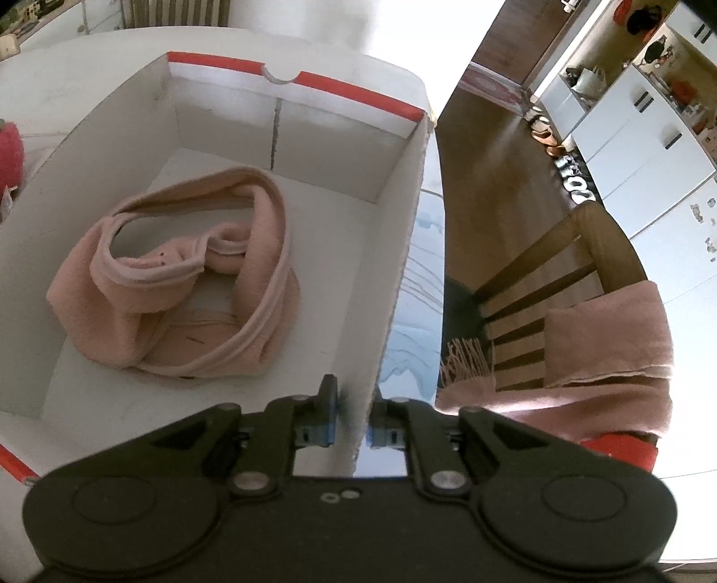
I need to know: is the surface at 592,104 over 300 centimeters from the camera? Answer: No.
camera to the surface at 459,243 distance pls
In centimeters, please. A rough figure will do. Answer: I'd estimate 133 centimeters.
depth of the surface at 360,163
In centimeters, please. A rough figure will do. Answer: I'd say 25 centimeters.
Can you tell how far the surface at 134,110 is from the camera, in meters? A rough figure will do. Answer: Estimated at 0.17 meters.
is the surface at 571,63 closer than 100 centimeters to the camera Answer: No.
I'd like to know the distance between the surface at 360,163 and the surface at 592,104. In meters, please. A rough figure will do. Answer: approx 2.63 meters
